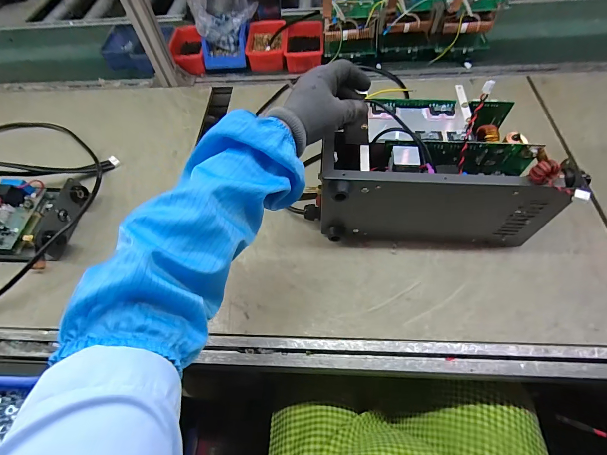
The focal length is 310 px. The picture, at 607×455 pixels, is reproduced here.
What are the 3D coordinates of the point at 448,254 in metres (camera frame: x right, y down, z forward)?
(0.238, 0.044, 0.503)

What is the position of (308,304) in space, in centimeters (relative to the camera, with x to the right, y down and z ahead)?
(0.7, 12.0, 47.5)

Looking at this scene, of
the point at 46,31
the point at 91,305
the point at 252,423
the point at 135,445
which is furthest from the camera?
the point at 46,31

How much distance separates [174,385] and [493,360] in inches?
16.62

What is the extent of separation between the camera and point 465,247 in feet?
1.654

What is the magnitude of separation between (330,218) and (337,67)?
0.727 ft

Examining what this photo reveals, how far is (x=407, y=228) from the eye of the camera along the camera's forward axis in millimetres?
518

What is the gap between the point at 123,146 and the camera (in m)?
0.681

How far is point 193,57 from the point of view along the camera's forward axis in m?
0.787

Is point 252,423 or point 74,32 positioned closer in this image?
point 252,423

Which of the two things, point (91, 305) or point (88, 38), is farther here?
point (88, 38)

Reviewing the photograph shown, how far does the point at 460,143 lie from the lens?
450 millimetres

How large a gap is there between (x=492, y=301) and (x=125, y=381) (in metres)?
0.477

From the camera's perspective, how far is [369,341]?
444 millimetres

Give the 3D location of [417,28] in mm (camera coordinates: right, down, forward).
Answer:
(255, -446, 687)

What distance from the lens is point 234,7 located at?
78.3 centimetres

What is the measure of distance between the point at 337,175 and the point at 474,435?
1.431ft

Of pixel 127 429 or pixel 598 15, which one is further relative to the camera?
pixel 598 15

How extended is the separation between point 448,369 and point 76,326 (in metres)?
0.429

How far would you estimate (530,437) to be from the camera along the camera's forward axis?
458mm

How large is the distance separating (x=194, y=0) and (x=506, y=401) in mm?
999

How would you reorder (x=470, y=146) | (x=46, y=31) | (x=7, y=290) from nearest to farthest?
(x=470, y=146) < (x=7, y=290) < (x=46, y=31)

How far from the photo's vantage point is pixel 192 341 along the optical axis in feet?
0.790
